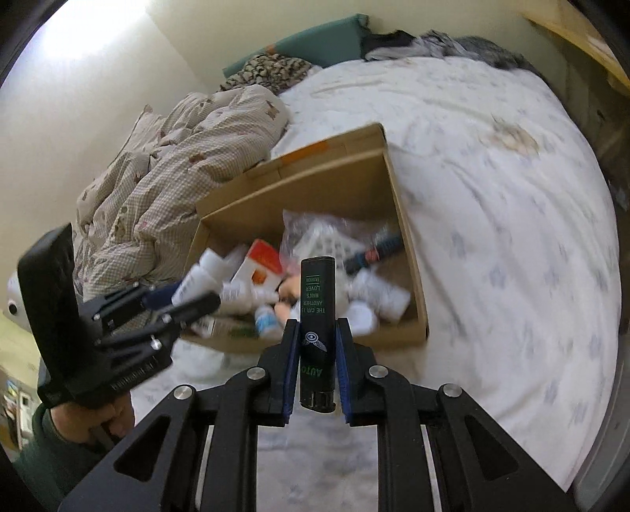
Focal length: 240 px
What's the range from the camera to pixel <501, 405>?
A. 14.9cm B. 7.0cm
A. 14.9cm
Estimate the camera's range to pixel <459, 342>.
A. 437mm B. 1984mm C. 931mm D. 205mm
D. 205mm
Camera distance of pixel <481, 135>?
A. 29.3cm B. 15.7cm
A. 29.3cm
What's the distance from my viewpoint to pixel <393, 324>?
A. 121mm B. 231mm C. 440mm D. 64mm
B. 231mm
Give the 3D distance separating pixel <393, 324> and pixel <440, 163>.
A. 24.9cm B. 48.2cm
A. 24.9cm
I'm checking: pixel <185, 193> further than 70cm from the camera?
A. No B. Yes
A. No
